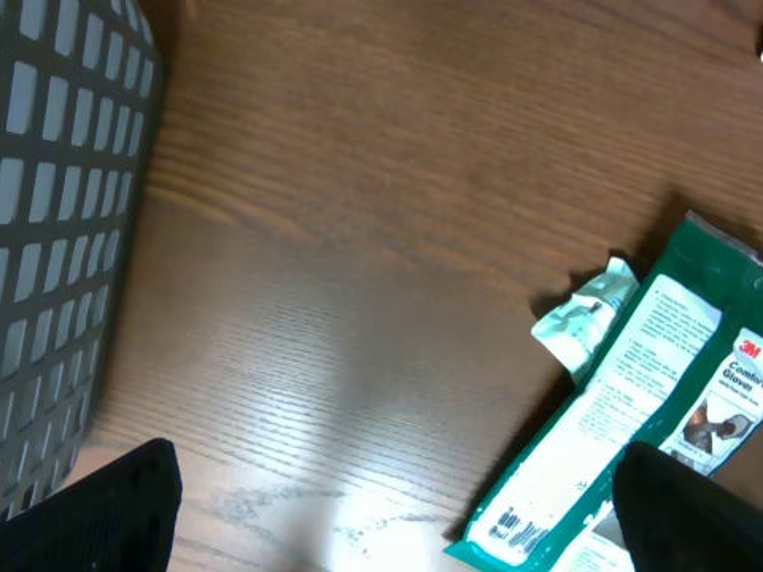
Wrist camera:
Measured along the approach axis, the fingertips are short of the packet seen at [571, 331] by 239 millimeters.
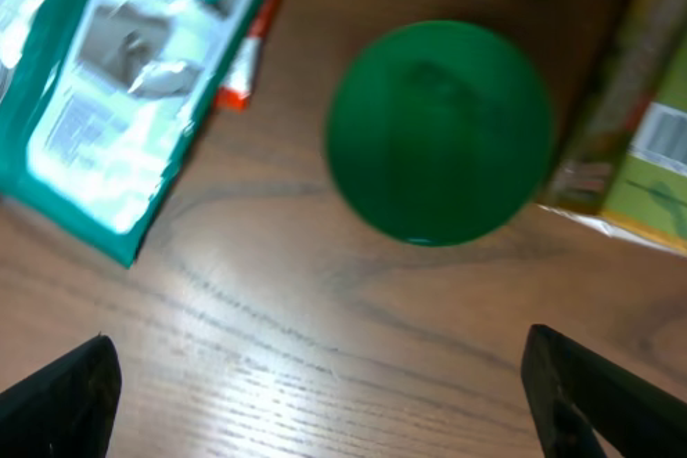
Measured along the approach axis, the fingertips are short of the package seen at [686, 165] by 72 millimeters.
